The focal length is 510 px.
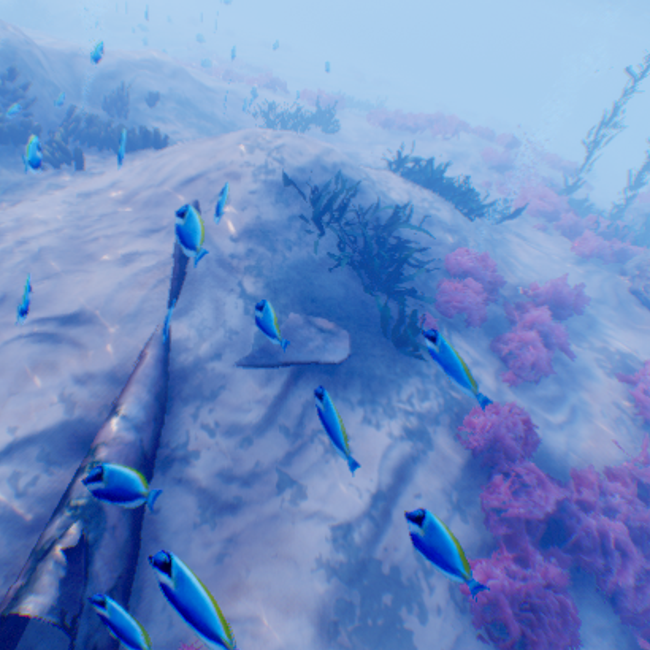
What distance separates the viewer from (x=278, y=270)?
27.6ft

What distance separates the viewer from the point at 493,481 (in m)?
7.58

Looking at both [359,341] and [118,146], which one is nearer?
[359,341]

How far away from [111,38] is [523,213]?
1284 inches

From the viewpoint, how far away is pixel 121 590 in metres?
5.07

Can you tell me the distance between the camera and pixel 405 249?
967cm

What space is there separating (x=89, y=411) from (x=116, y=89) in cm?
1203

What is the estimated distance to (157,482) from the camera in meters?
6.09

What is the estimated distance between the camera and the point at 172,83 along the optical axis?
634 inches

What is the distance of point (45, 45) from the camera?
14.2 m

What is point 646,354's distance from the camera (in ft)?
38.6

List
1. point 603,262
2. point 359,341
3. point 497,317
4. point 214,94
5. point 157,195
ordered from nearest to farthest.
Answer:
point 359,341
point 157,195
point 497,317
point 603,262
point 214,94

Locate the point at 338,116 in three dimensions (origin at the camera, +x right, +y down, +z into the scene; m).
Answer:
(0.60, -10.07, 23.44)

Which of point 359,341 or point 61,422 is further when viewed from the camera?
point 359,341

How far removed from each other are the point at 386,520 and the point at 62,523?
3810 millimetres

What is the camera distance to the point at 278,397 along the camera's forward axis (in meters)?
7.12

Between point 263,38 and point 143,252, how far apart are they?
52.8 meters

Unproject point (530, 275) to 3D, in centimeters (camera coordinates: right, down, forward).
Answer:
(493, -131, 1284)

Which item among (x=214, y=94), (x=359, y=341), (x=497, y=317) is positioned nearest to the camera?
(x=359, y=341)

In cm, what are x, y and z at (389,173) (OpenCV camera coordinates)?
(171, -419, 1367)

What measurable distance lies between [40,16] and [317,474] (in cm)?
3972

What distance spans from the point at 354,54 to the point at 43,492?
73.3 meters

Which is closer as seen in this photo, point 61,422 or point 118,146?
point 61,422
